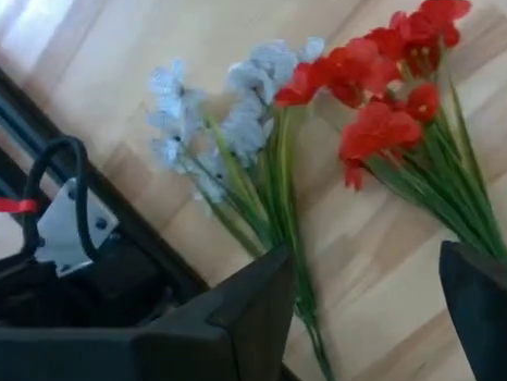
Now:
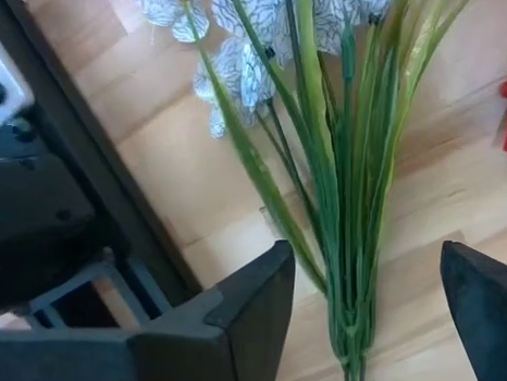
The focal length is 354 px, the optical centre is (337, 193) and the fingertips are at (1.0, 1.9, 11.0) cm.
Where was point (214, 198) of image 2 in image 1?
[220, 253]
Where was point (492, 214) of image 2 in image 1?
[355, 221]
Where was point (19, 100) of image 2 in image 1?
[112, 224]
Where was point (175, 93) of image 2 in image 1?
[183, 200]
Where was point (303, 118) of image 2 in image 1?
[245, 202]
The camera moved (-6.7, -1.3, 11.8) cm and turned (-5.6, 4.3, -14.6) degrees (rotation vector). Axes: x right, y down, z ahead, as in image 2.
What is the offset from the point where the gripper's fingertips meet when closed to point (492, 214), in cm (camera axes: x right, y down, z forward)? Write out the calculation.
In image 1: (355, 221)
Lens distortion: small
Corrected for the turn = (355, 221) rotated by (5.6, -4.3, 14.6) degrees = (325, 187)
Disparity in x = 325 - 492 = -167 px
Pixels from centre = 325 - 337 = -12 px
Depth = (focal length * move right - pixels from centre * move ahead) / disparity = (354 * (-6.7) - (-12) * 11.8) / (-167) = (-2371.8 - (-141.6)) / (-167) = -2230.2 / (-167) = 13.4 cm
Right of the camera = (x - centre x) * depth / focal length = (492 - 337) * 13.4 / 354 = 5.9 cm
Down from the camera = (y - centre y) * depth / focal length = (214 - 193) * 13.4 / 354 = 0.8 cm
From the fingertips = (right, down, depth) - fingertips = (5.9, 0.8, 13.4) - (1.0, 1.9, 11.0) = (4.9, -1.1, 2.4) cm
Would closing now pinch that exact spot? no
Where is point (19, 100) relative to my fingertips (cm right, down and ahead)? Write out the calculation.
In image 1: (112, 224)
Lens distortion: small
Corrected for the turn = (112, 224) rotated by (5.6, -4.3, 14.6) degrees = (76, 126)
Disparity in x = 76 - 19 = 57 px
Pixels from centre = 76 - 337 = -261 px
Depth = (focal length * move right - pixels from centre * move ahead) / disparity = (354 * (-6.7) - (-261) * 11.8) / 57 = (-2371.8 - (-3079.8)) / 57 = 708 / 57 = 12.4 cm
Right of the camera ~ -11.3 cm
Down from the camera ~ -3.3 cm
From the fingertips = (right, down, depth) - fingertips = (-11.3, -3.3, 12.4) - (1.0, 1.9, 11.0) = (-12.3, -5.2, 1.4) cm
Would closing now pinch that exact spot? no
